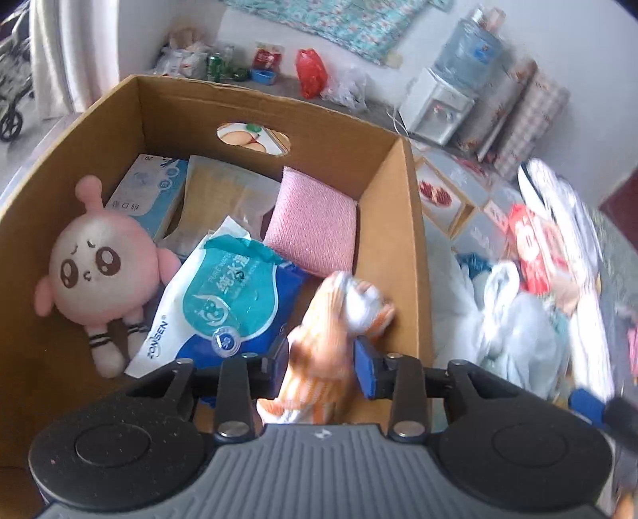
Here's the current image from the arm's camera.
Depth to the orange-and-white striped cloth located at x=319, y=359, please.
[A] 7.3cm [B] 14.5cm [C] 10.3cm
B
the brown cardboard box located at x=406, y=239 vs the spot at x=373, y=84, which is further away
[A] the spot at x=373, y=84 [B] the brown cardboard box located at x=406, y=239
A
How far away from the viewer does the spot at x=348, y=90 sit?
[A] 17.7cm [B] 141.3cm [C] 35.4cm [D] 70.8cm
B
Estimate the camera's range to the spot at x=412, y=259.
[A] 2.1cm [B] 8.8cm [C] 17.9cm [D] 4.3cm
C
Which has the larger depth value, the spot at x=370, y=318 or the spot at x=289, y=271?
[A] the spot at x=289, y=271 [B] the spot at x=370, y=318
A
